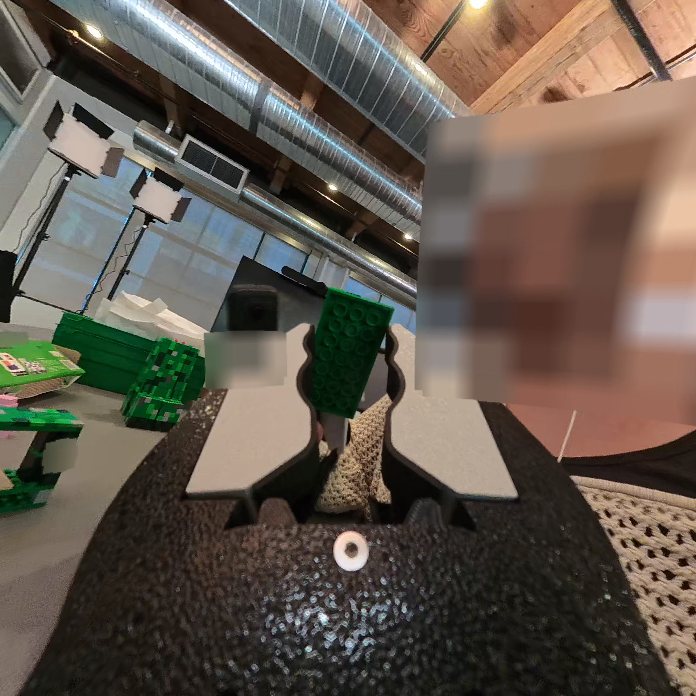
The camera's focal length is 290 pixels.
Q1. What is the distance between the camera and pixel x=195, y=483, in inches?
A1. It's about 2.5 inches away.

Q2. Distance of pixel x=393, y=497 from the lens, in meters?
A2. Around 0.077 meters.

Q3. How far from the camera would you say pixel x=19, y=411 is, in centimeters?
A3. 21.2 centimeters, roughly.

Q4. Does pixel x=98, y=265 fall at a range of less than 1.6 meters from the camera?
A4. no

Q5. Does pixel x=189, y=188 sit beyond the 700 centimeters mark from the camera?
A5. no

